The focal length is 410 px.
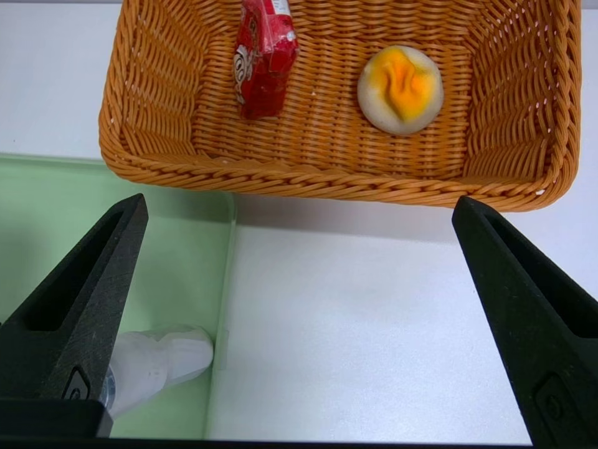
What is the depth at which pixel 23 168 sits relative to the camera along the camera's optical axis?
35.0cm

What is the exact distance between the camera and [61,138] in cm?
35.6

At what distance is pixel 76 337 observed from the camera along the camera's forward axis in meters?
0.070

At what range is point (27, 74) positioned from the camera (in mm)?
373

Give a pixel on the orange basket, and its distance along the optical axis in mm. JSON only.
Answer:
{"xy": [335, 181], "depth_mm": 244}

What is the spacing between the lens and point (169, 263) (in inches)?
12.87

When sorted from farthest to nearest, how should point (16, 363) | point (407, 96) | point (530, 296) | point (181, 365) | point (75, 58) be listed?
point (75, 58) > point (407, 96) > point (181, 365) > point (530, 296) > point (16, 363)

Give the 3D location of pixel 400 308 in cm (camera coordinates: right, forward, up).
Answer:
(7.6, 31.6, -6.5)

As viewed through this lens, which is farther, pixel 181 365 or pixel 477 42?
pixel 477 42

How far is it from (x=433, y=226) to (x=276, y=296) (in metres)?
0.136

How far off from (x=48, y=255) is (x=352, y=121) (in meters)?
0.283

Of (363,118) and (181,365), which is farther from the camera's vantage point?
(363,118)

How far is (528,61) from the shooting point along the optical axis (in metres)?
0.280

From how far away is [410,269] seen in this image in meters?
0.321

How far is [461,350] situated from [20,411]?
0.308 metres

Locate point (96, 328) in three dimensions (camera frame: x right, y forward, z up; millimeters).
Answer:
(-42, 80, -22)

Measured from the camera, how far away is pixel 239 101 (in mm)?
312

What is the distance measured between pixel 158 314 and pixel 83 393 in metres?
0.258
